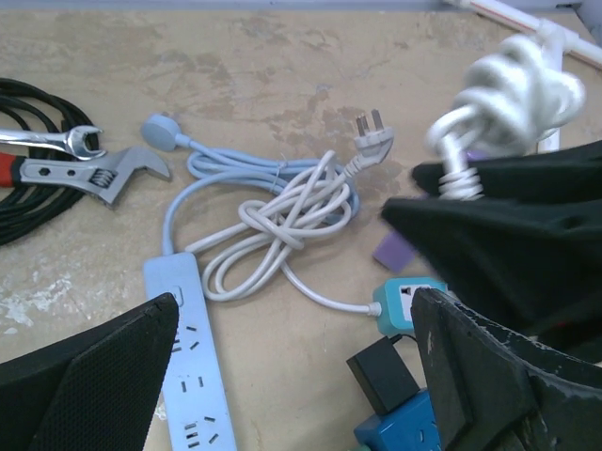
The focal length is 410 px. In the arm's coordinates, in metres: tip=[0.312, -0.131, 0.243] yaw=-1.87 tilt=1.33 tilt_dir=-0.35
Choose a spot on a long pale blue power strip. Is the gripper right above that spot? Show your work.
Long pale blue power strip: at (193, 394)
Where the gripper would land: (254, 378)
Gap right in the image ~ -0.047 m
Gap up in the image ~ -0.017 m
Image right, in the arm's axes = (cos(yaw), sin(yaw)) = (cos(-1.87), sin(-1.87)) = (-0.295, -0.956)
Image up, in the arm's axes = (-sin(yaw), cos(yaw)) = (0.956, -0.295)
Move = gap right * image right + gap up * image up = -0.047 * (-0.295, -0.956) + (-0.017) * (0.956, -0.295) = (-0.002, 0.050) m
New position = tip + move = (0.312, -0.131) + (-0.002, 0.050) = (0.310, -0.081) m
Distance to move = sqrt((-0.002)**2 + 0.050**2) = 0.050 m
Lined up (within 0.02 m)? 0.050 >= 0.02, so no
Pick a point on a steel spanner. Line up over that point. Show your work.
Steel spanner: at (69, 143)
Where the gripper would land: (254, 378)
Gap right in the image ~ -0.189 m
Gap up in the image ~ 0.196 m
Image right, in the arm's axes = (cos(yaw), sin(yaw)) = (cos(-1.87), sin(-1.87)) = (-0.295, -0.956)
Image up, in the arm's axes = (-sin(yaw), cos(yaw)) = (0.956, -0.295)
Move = gap right * image right + gap up * image up = -0.189 * (-0.295, -0.956) + 0.196 * (0.956, -0.295) = (0.243, 0.123) m
New position = tip + move = (0.312, -0.131) + (0.243, 0.123) = (0.555, -0.008) m
Distance to move = sqrt(0.243**2 + 0.123**2) = 0.272 m
Lined up already (within 0.02 m)? 0.272 >= 0.02, so no
